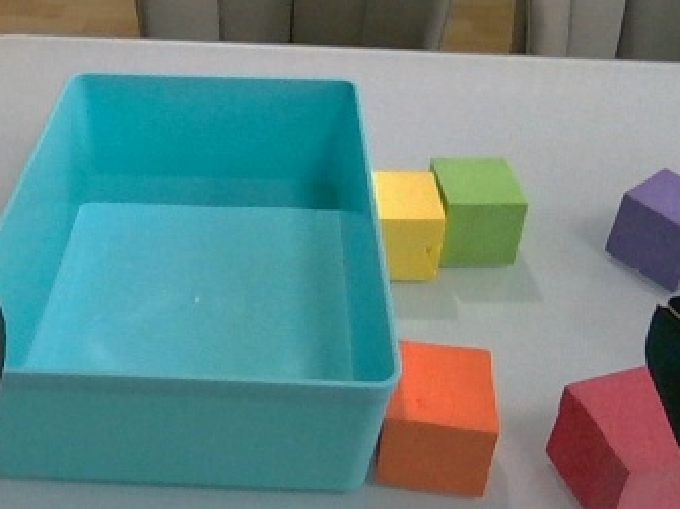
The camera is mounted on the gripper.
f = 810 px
How far to the side of the end effector does the block at (616, 453) lie?
A. left 17.9 cm B. right 17.9 cm
Answer: B. right 17.9 cm
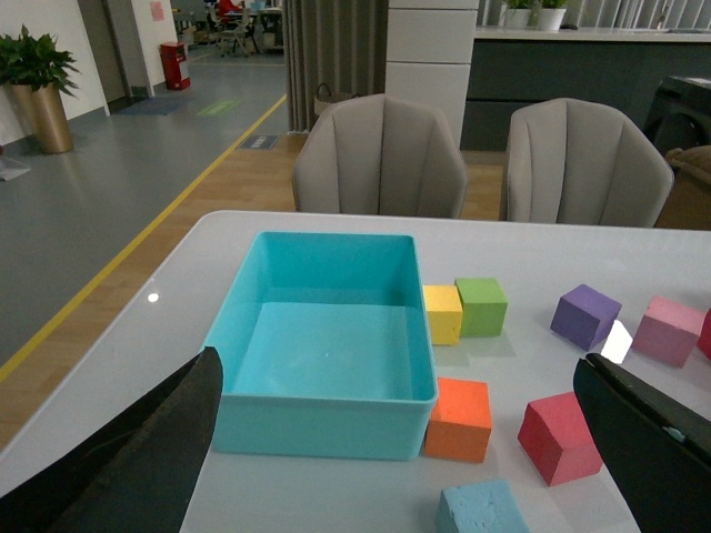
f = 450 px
How far to the side of the end effector does the block at (553, 433) lie?
A. right 17.8 cm B. left 17.8 cm
Answer: A. right 17.8 cm
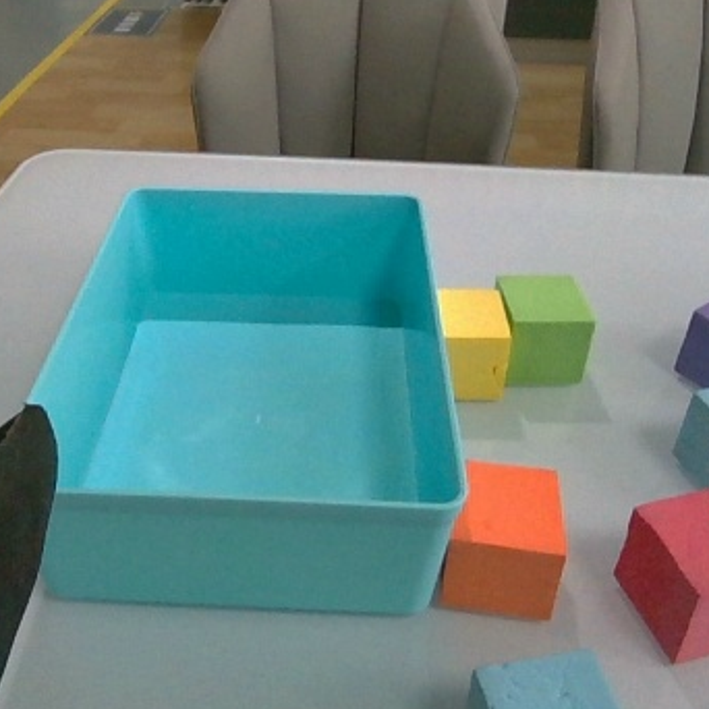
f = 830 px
How far to the side of the end effector does the block at (681, 571) lie?
A. left 18.1 cm B. right 18.1 cm
Answer: B. right 18.1 cm
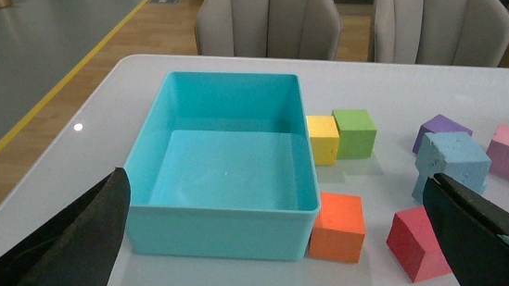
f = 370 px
How far to the side of the end effector does the block at (338, 226) lie?
A. left 10.5 cm B. right 10.5 cm
Answer: B. right 10.5 cm
